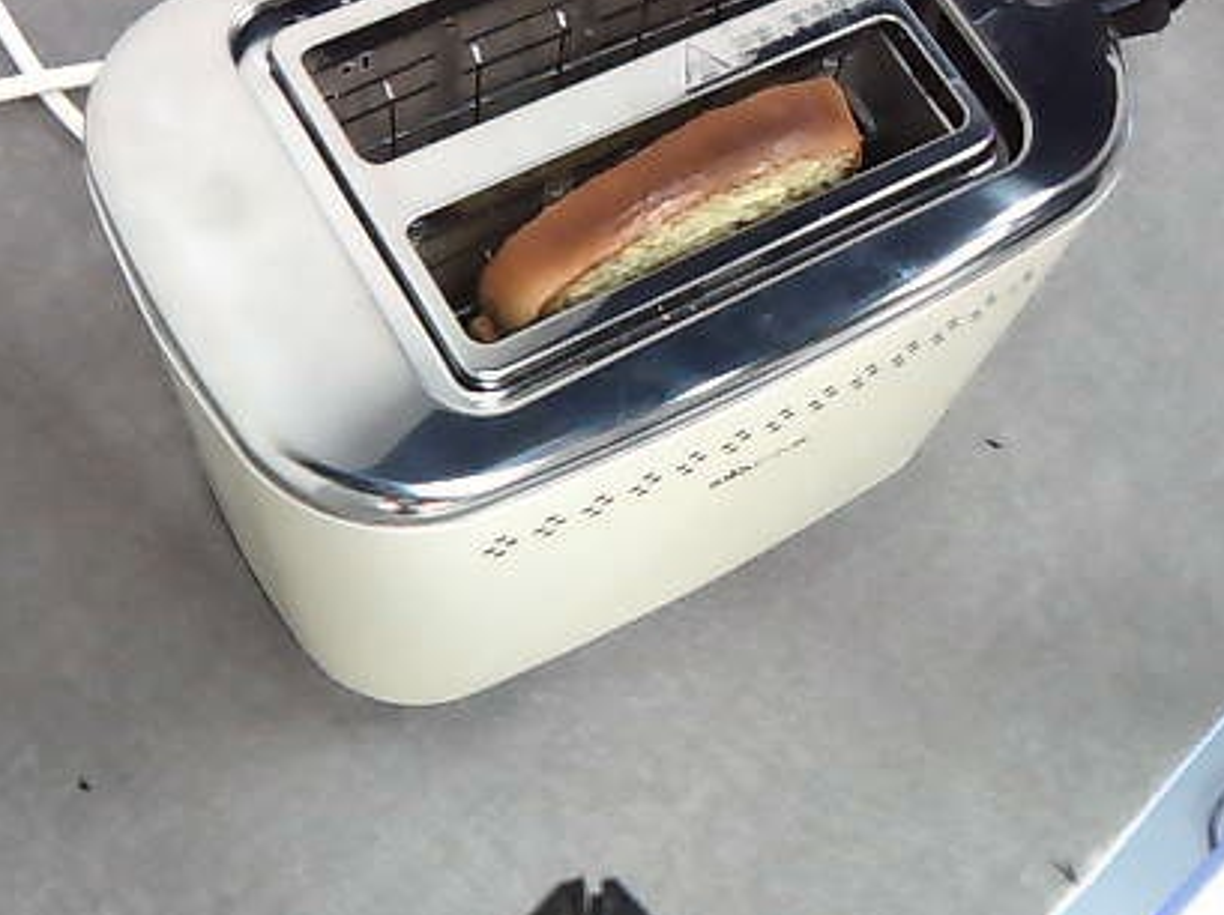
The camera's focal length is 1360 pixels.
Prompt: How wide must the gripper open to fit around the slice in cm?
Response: roughly 2.6 centimeters

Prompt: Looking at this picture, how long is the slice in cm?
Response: roughly 9.9 centimeters

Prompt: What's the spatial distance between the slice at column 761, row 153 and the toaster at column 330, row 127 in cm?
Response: roughly 10.0 centimeters

